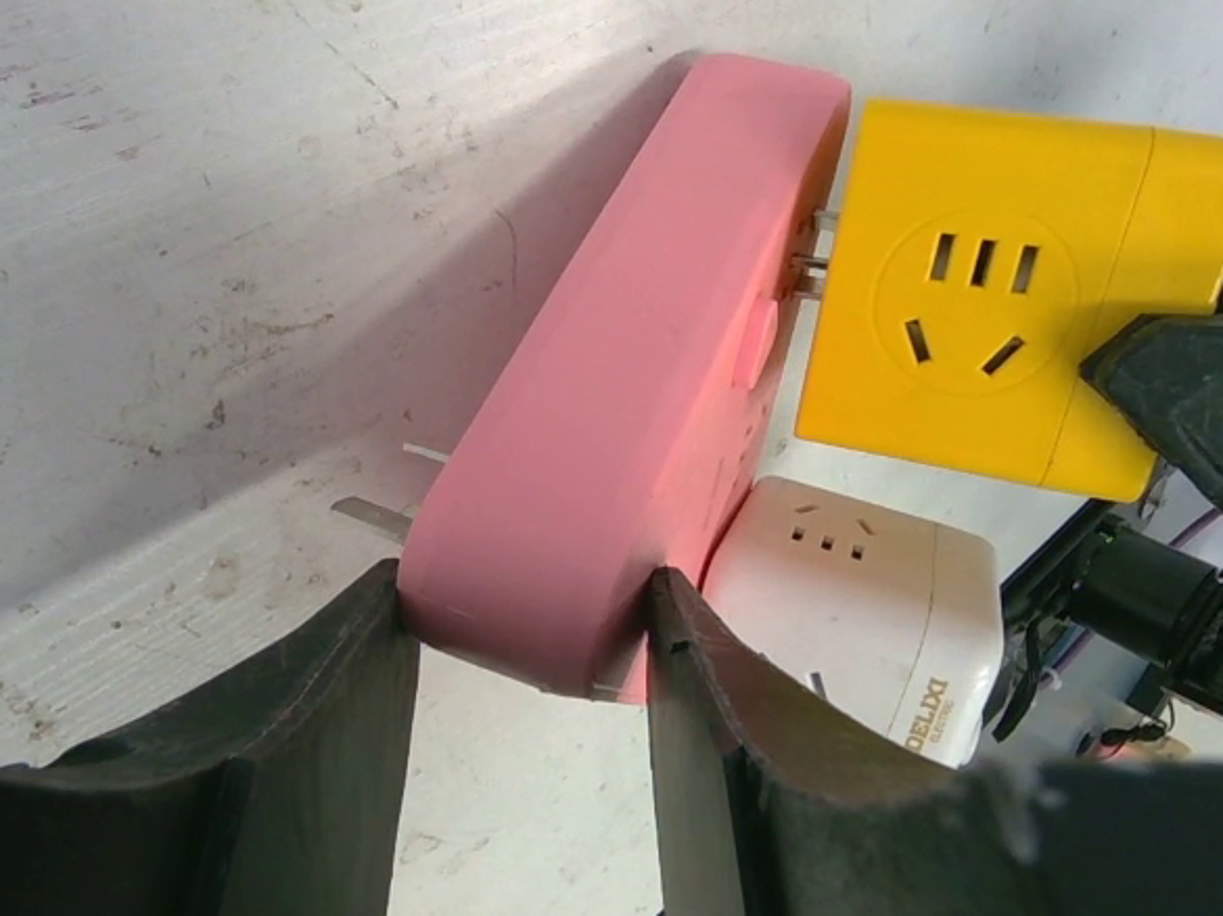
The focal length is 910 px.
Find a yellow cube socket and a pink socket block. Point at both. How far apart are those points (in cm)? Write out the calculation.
Yellow cube socket: pixel (1037, 229), depth ≈ 14.0 cm
Pink socket block: pixel (594, 479), depth ≈ 12.6 cm
Offset in the image plane ≈ 8.0 cm
Depth offset = 14.0 - 12.6 = 1.4 cm
Distance = sqrt(offset in the image plane^2 + depth offset^2) = sqrt(8.0^2 + 1.4^2) = 8.1 cm
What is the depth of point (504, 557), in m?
0.122
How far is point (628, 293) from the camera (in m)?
0.142
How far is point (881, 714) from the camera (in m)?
0.175
